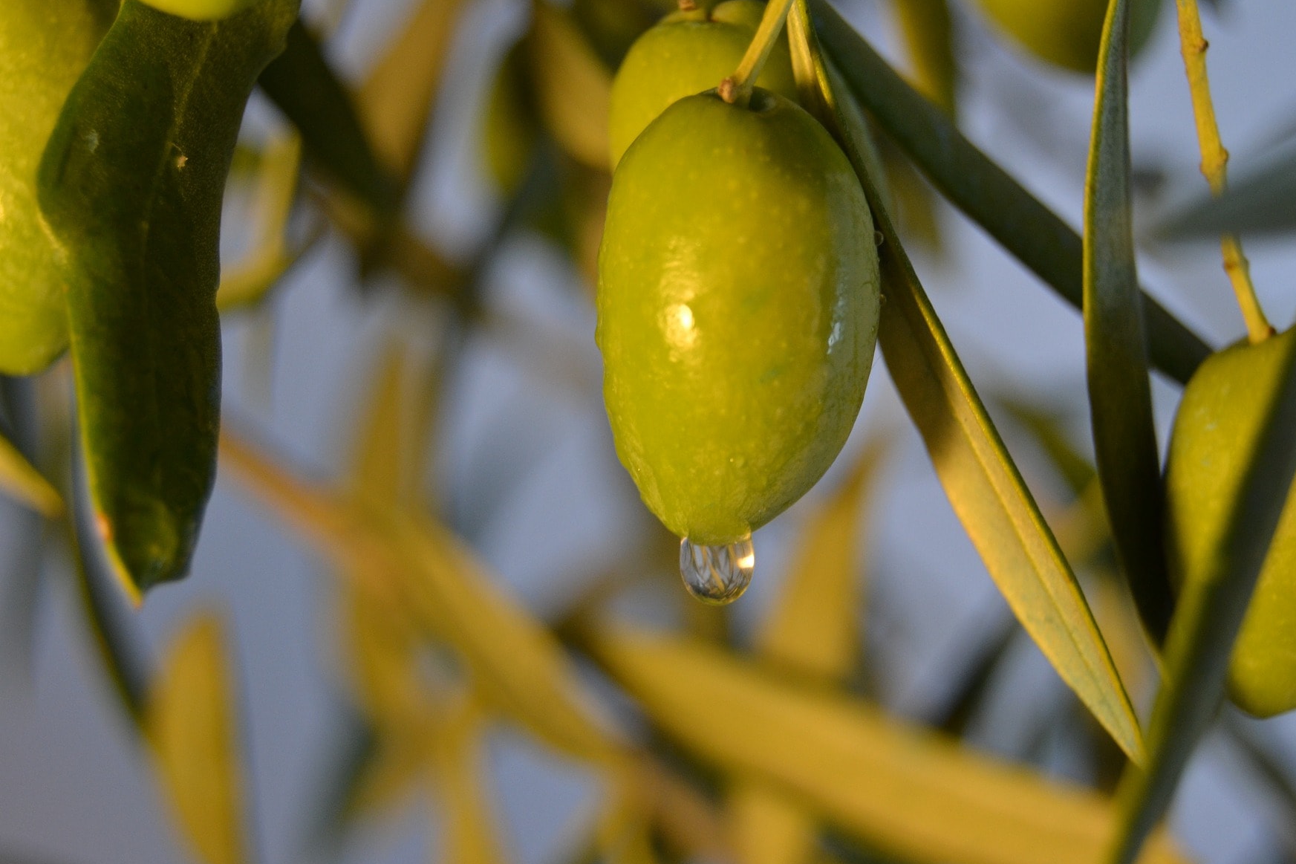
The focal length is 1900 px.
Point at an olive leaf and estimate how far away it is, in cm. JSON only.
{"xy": [982, 467], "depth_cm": 10.8}
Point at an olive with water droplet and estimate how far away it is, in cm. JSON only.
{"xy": [734, 311], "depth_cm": 10.2}
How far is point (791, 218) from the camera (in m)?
0.101
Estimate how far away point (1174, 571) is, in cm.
11.5
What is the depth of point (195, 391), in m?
0.101
